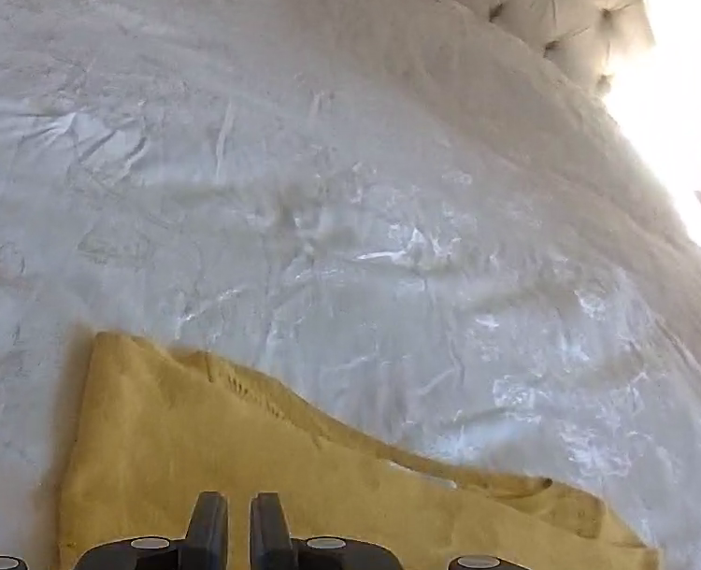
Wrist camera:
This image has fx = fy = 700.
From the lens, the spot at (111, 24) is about 724 millimeters away.
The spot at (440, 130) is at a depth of 946 millimeters.
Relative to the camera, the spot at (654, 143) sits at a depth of 1445 millimeters.
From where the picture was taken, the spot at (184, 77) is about 691 millimeters away.
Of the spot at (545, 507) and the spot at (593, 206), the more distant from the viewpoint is the spot at (593, 206).
